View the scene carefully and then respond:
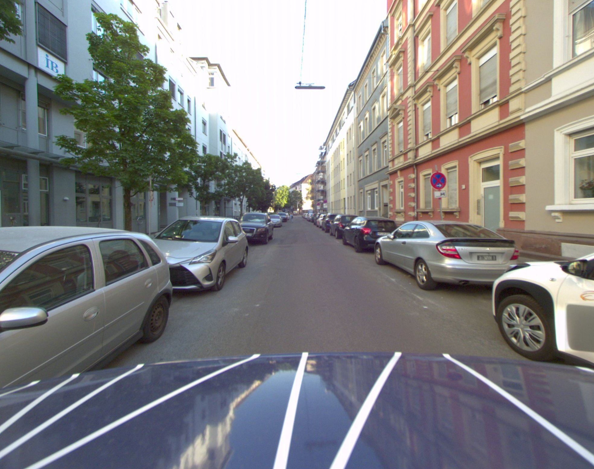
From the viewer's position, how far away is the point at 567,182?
6625 millimetres

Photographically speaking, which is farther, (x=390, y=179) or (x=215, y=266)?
(x=390, y=179)

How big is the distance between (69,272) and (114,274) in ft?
1.61

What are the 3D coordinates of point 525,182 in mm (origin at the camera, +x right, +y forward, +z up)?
(6751, 7748, 1542)

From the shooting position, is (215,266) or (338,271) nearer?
(215,266)

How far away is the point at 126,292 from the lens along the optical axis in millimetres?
3027

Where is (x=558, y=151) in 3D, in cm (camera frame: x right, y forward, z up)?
(675, 667, 214)

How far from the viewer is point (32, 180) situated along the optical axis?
32.1ft

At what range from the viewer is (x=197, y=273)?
17.2ft

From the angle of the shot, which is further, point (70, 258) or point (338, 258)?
point (338, 258)

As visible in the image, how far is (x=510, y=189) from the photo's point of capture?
8360mm

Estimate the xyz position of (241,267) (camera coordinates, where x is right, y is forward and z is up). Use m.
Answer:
(-1.58, 8.07, -0.94)

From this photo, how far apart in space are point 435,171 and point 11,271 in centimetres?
1438

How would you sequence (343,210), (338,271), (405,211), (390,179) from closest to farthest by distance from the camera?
(338,271)
(405,211)
(390,179)
(343,210)

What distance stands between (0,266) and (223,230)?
14.9 feet

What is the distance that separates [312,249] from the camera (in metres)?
12.4

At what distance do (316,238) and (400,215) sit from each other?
5.50 meters

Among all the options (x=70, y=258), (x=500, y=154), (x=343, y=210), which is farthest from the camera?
(x=343, y=210)

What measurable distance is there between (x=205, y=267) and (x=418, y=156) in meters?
13.4

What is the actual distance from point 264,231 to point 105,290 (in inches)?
444

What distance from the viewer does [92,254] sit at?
9.11 feet

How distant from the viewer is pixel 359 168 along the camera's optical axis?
28.3m

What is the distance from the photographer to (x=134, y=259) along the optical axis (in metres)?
3.25
